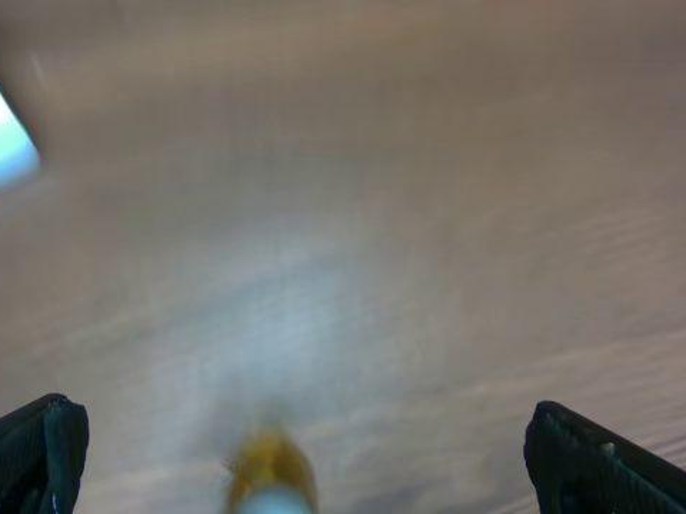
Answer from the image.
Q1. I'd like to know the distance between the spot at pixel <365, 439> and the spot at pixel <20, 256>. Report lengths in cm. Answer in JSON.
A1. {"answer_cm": 29.1}

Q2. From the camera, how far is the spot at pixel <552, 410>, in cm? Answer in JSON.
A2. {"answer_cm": 9.3}

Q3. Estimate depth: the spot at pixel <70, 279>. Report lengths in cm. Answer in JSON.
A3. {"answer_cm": 33.2}

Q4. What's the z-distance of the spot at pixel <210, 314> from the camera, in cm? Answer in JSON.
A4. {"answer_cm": 34.0}

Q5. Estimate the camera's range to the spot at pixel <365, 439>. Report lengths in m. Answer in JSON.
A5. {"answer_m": 0.328}

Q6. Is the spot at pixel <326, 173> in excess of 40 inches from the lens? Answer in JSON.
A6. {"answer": false}

